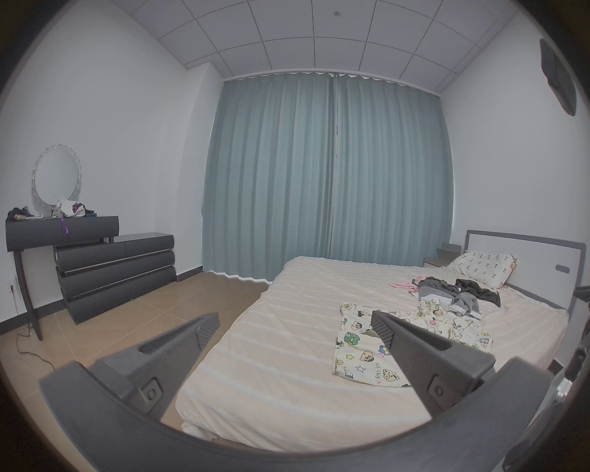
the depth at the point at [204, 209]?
Roughly 6.4 feet from the viewpoint.

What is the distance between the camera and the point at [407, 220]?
It's roughly 5.5 feet from the lens.

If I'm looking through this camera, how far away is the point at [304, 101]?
About 5.5 feet from the camera.

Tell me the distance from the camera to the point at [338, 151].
Depth: 5.5 feet.

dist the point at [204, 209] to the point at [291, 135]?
~4.8 feet

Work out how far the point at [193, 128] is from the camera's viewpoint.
It's 4.9 feet away.

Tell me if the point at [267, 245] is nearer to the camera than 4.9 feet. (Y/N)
N

